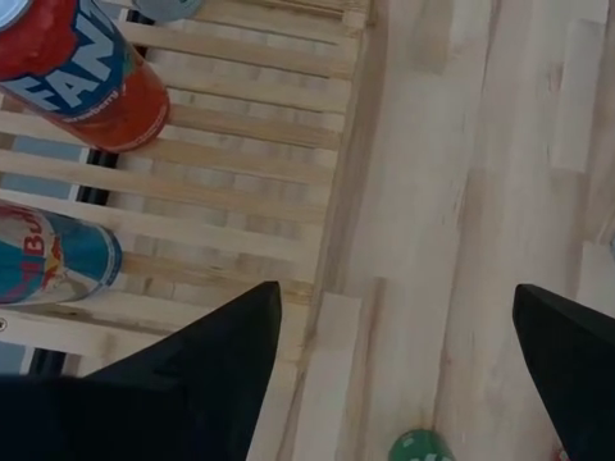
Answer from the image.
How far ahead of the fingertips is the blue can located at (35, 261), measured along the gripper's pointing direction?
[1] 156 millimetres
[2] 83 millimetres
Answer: 2
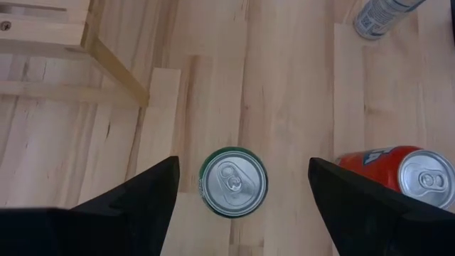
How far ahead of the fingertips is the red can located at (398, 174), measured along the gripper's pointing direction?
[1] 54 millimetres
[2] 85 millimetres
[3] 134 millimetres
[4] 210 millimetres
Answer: 2
